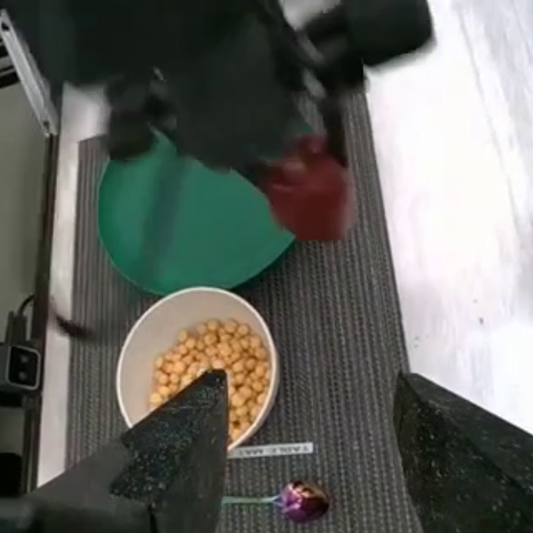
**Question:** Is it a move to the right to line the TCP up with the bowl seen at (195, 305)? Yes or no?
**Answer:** no

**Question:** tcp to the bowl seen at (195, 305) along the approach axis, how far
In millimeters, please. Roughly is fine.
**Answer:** 389mm

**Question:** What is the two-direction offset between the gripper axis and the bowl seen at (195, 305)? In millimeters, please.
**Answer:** 78mm to the left, then 127mm down

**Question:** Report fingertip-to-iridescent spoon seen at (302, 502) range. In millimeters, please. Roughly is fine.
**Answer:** 385mm

